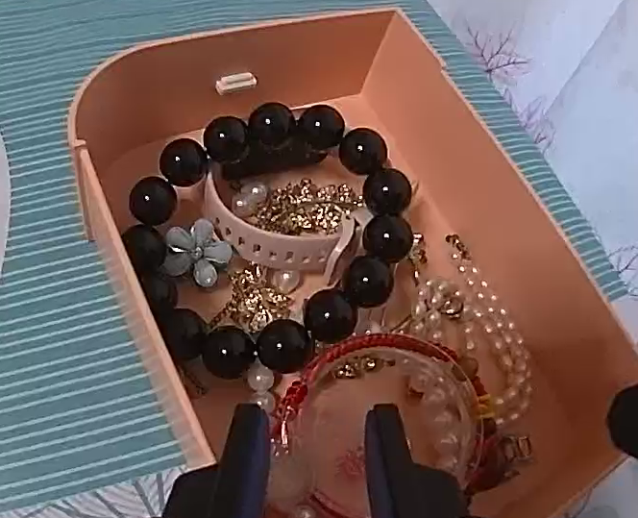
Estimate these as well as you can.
**Judging from the image, how far is the surface at (337,174) from the surface at (214,36)?**
about 7.2 cm

**Need the closer of the surface at (538,277) and the surface at (381,99) to the camera.**
the surface at (538,277)

**Need depth of the surface at (337,174) from the camera.**
about 22.4 cm

**which one closer to camera, the surface at (128,141) or the surface at (441,22)?**
the surface at (128,141)

**Depth of the surface at (500,195) from the viewer?**
about 19.8 cm

